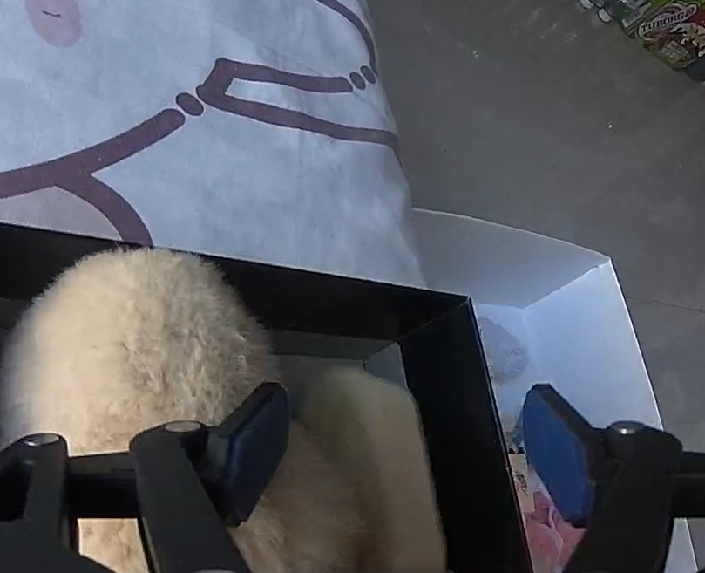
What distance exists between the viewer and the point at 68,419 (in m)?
0.144

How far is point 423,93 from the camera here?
73.9 cm

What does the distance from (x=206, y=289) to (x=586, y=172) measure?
2.782 feet

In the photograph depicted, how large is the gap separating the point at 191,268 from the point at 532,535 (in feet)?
1.354

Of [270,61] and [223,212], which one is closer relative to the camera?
[223,212]

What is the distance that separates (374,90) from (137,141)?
17.0 cm

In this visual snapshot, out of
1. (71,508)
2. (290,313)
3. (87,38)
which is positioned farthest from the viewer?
(87,38)

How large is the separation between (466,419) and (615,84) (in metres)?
1.134

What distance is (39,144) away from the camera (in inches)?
9.38

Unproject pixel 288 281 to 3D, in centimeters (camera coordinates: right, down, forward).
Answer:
(-2.1, -0.2, 21.0)

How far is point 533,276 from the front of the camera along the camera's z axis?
58.6 cm

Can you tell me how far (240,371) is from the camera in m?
0.167

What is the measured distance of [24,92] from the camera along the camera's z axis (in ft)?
0.795

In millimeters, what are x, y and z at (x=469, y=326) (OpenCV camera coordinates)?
(43, 15, 241)

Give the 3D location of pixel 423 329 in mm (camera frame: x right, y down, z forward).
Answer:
(28, 17, 262)

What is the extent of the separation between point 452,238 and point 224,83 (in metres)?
0.241

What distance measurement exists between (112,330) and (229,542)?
9.1cm

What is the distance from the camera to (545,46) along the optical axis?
102.7 cm

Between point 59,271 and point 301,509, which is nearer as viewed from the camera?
point 301,509

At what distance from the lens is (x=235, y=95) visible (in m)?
0.314

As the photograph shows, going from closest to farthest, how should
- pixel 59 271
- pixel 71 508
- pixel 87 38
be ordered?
1. pixel 71 508
2. pixel 59 271
3. pixel 87 38

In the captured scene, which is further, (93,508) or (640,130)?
(640,130)

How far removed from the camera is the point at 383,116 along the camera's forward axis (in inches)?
15.04
